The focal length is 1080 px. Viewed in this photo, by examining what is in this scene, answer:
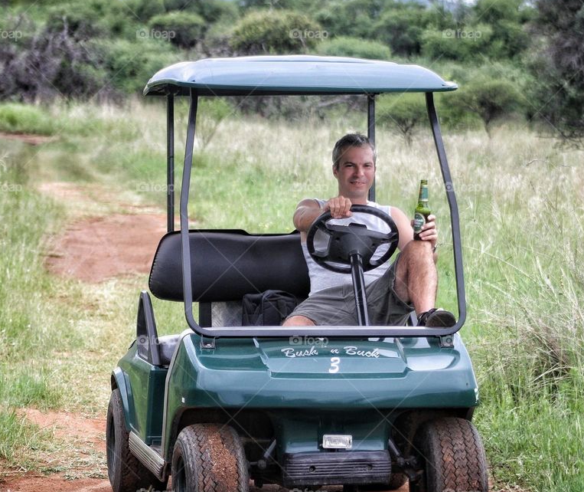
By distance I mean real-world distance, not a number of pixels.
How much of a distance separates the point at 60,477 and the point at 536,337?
2679 millimetres

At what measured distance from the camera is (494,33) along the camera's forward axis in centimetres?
2674

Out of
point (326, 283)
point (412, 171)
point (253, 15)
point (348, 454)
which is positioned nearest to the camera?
point (348, 454)

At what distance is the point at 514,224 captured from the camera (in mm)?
7994

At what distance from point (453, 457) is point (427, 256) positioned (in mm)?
999

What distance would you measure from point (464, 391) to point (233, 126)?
48.0ft

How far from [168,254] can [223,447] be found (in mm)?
1220

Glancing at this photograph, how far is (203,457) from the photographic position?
387 cm

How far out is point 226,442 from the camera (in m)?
3.96

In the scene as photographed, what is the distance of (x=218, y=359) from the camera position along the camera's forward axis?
13.1 ft

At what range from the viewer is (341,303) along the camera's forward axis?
4870mm

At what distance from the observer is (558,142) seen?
14078 millimetres

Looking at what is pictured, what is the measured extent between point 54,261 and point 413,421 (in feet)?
24.8

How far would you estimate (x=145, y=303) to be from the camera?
495 cm

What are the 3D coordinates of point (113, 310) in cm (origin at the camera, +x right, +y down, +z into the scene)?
(-157, 57, 955)

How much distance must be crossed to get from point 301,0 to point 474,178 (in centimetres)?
3222

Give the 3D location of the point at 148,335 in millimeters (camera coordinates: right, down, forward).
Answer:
(-622, 388, 4709)

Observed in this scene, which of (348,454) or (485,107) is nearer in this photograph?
(348,454)

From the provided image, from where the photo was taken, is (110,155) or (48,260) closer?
(48,260)

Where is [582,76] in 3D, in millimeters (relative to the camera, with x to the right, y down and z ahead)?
(3742, -2180, 13993)

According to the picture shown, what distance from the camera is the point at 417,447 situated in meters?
4.20

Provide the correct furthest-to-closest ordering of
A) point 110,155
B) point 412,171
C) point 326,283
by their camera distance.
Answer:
point 110,155, point 412,171, point 326,283

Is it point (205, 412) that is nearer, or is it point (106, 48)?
point (205, 412)
